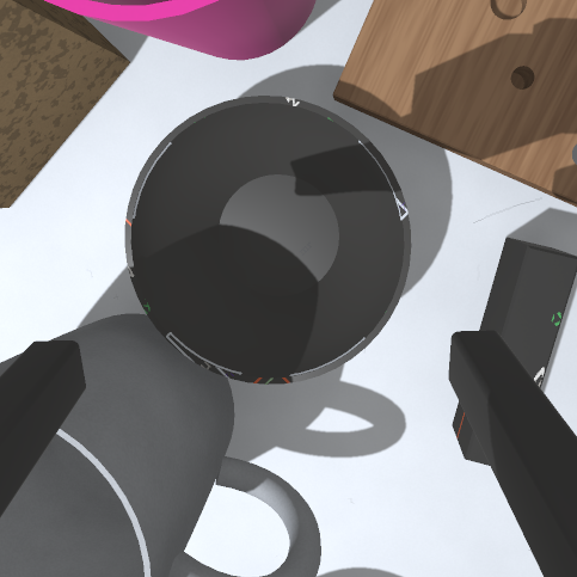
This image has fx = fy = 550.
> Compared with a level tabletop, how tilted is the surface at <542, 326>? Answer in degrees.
0°
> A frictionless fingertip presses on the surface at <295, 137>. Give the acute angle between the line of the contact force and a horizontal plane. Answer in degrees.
37°
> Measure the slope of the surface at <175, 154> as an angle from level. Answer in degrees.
62°
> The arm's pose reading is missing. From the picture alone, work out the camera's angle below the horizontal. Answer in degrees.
77°
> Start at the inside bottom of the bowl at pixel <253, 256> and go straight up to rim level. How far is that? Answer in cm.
2.9 centimeters
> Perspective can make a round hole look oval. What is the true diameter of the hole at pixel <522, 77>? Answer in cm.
0.7 centimeters
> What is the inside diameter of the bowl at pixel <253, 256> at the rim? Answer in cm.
8.7 centimeters
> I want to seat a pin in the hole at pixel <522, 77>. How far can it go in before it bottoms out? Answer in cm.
1.2 centimeters
